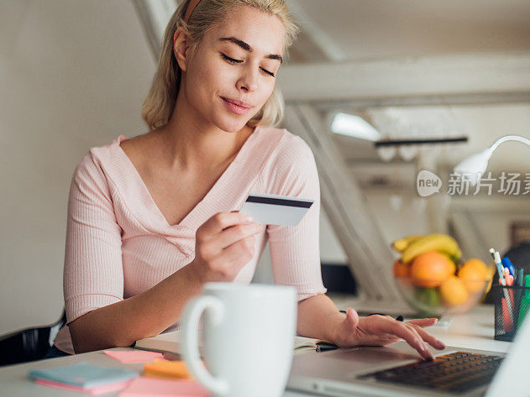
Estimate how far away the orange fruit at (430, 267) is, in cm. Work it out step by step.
Edge pixels: (410, 269), (455, 269)
Physical span ~ 11.3 cm
Apparent span = 455 - 410 = 45 px
Focal length ~ 580 px
Distance from the camera = focal length * physical span / apparent span = 580 * 11.3 / 45 = 145.6 cm
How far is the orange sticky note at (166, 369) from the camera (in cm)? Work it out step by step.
Edge pixels: (143, 367), (188, 370)
Physical span ~ 5.2 cm
Apparent span = sqrt((188 - 143)**2 + (370 - 367)**2) = 45 px
Distance from the camera = focal length * physical span / apparent span = 580 * 5.2 / 45 = 67.0 cm
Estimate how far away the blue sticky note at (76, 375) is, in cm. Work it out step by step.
Edge pixels: (28, 375), (137, 375)
Physical span ~ 12.0 cm
Apparent span = 137 - 28 = 109 px
Distance from the camera = focal length * physical span / apparent span = 580 * 12.0 / 109 = 63.9 cm
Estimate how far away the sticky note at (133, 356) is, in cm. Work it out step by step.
Edge pixels: (105, 354), (162, 354)
Physical span ~ 7.9 cm
Apparent span = 162 - 105 = 57 px
Distance from the camera = focal length * physical span / apparent span = 580 * 7.9 / 57 = 80.4 cm
